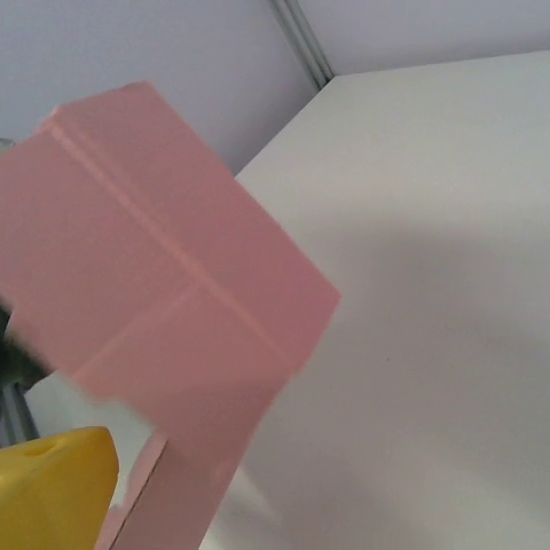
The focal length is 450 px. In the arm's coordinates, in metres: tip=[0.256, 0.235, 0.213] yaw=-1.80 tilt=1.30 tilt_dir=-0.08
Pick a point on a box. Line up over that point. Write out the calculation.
Box: at (163, 264)
Going straight down, the gripper lands: below the image
Offset right in the image ≈ -0.043 m
Offset up in the image ≈ 0.053 m
Image right, in the arm's axes = (cos(yaw), sin(yaw)) = (cos(-1.80), sin(-1.80)) = (-0.227, -0.974)
Image up, in the arm's axes = (-sin(yaw), cos(yaw)) = (0.974, -0.227)
Move = offset right × image right + offset up × image up = -0.043 × (-0.227, -0.974) + 0.053 × (0.974, -0.227) = (0.061, 0.030) m
Target = tip + move = (0.256, 0.235) + (0.061, 0.030) = (0.317, 0.265) m
Distance to move = √(0.061² + 0.030²) = 0.068 m
Already lined up (within 0.02 m)? 0.068 ≥ 0.02, so no
